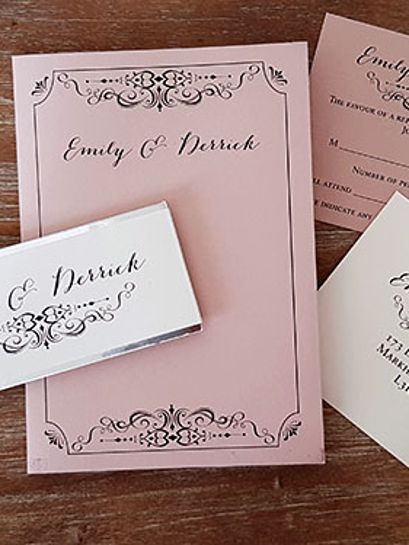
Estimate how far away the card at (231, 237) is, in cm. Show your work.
Opposite edges: (175, 48), (172, 468)
Physical span ≈ 19.0 cm
Apparent span = √((175 − 172)² + (468 − 48)²) = 420 px
Focal length ≈ 550 px
Depth = focal length × physical span ÷ apparent span = 550 × 19.0 ÷ 420 = 24.9 cm
